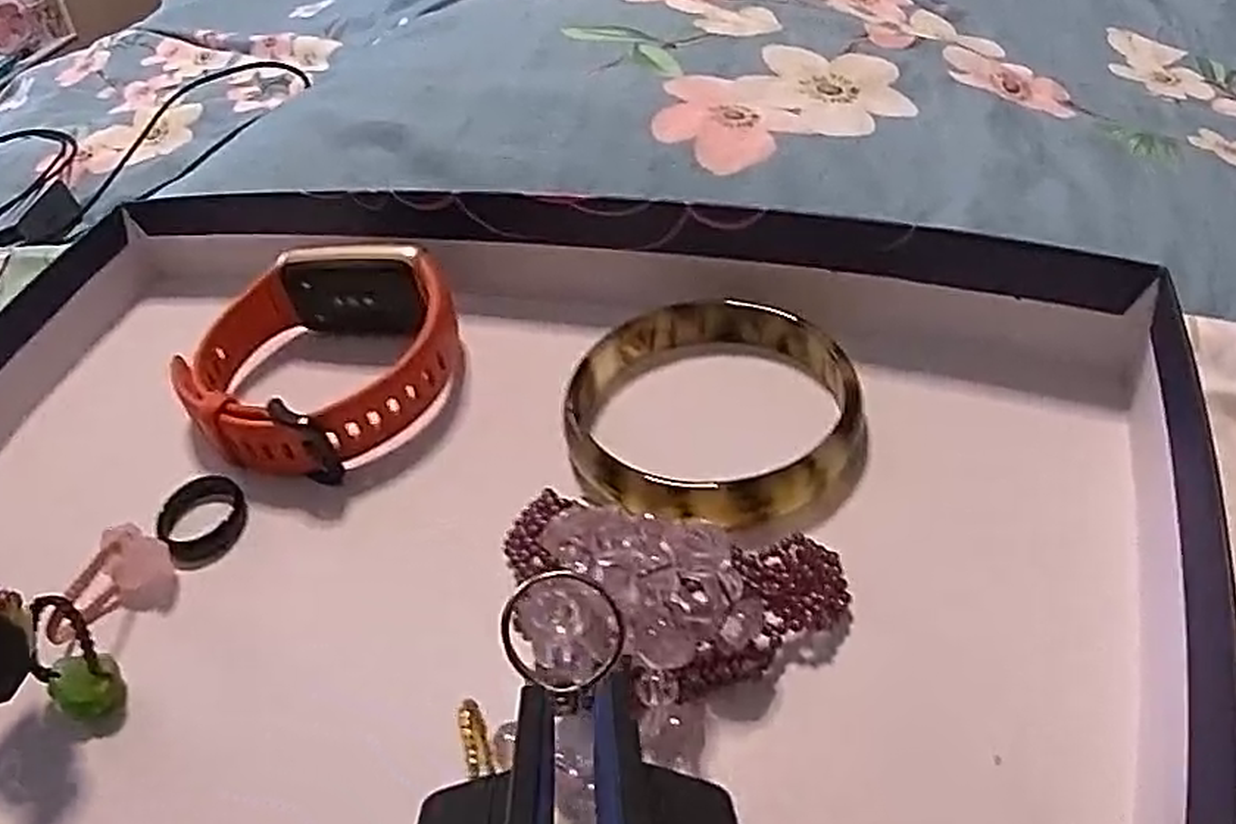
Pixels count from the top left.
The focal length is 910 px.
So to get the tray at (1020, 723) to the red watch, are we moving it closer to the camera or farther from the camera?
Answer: farther
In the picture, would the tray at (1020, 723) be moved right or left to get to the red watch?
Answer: left
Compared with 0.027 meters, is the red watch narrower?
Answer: no
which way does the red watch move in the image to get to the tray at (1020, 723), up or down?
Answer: down
